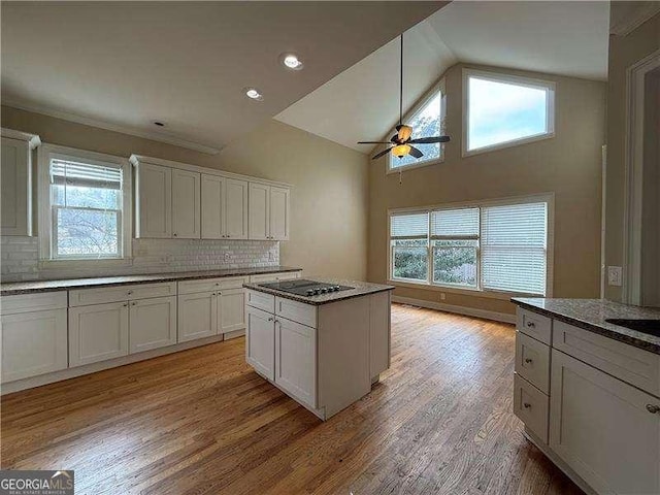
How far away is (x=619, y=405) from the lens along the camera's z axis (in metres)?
1.23

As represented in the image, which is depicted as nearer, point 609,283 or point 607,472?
point 607,472

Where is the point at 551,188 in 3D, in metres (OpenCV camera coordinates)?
(3.37, -0.90, 4.25)

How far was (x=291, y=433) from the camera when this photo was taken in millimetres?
1928

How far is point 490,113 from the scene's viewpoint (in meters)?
4.93

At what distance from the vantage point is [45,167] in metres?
3.00

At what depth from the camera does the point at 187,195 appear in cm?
367

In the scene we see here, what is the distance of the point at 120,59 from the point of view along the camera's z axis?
85.4 inches

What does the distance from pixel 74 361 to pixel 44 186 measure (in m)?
1.88

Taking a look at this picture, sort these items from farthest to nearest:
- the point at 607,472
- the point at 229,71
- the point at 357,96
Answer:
the point at 357,96 > the point at 229,71 > the point at 607,472

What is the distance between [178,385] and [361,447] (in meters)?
1.78

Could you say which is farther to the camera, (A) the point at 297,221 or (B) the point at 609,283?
(A) the point at 297,221

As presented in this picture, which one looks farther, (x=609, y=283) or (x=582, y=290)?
(x=582, y=290)

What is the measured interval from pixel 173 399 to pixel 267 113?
2.85 meters

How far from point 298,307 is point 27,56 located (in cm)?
283

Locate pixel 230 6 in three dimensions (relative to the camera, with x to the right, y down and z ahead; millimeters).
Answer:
(-595, -1439, 1671)

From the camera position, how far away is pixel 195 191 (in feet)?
12.2

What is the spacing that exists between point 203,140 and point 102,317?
98.1 inches

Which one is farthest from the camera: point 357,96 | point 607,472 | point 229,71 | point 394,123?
point 394,123

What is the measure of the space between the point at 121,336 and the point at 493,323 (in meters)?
5.16

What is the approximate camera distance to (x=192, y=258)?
4047mm

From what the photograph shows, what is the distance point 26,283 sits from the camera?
2758 millimetres

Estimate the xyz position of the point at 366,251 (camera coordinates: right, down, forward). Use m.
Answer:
(0.91, 0.09, 6.96)
